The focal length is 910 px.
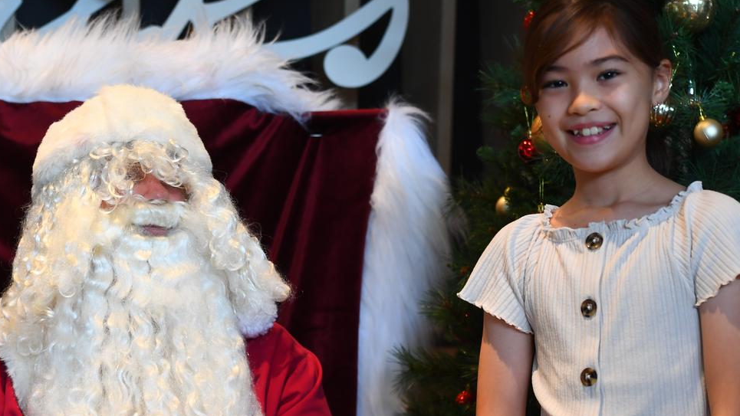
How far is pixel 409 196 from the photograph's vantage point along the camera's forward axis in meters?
2.34

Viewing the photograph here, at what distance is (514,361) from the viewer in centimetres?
167

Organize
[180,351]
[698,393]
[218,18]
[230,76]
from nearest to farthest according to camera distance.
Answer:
[698,393] < [180,351] < [230,76] < [218,18]

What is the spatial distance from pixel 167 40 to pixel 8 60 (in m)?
0.41

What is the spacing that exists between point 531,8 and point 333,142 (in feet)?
2.05

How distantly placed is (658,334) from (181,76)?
1.34m

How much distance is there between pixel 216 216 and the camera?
1.91m

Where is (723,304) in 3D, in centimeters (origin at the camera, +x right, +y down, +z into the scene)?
(54, 15, 142)

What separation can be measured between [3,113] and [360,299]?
1.01 metres

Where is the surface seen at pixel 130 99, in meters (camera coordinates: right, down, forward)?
(-0.51, -0.23, 1.91)

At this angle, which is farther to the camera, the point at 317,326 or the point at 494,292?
the point at 317,326

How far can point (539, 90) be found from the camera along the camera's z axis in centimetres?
161

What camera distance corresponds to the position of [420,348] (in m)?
2.32

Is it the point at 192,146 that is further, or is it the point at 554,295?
the point at 192,146

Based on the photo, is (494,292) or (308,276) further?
(308,276)

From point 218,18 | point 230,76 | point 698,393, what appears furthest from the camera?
point 218,18

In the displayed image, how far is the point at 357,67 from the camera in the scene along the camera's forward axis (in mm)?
2976

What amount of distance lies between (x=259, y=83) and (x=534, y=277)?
100 cm

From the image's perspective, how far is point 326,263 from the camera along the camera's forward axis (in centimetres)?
237

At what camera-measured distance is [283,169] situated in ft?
7.78

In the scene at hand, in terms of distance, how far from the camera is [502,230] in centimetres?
176

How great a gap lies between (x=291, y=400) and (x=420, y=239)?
63 cm

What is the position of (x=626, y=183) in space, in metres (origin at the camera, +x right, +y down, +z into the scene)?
(0.44, -0.04, 1.60)
